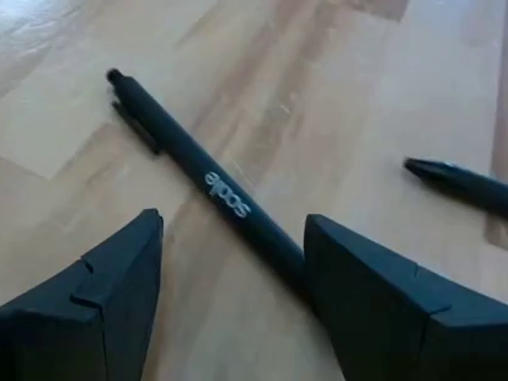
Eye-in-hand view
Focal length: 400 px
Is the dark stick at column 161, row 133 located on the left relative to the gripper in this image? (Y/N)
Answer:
Y
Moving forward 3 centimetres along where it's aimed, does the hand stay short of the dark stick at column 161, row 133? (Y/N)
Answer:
Y
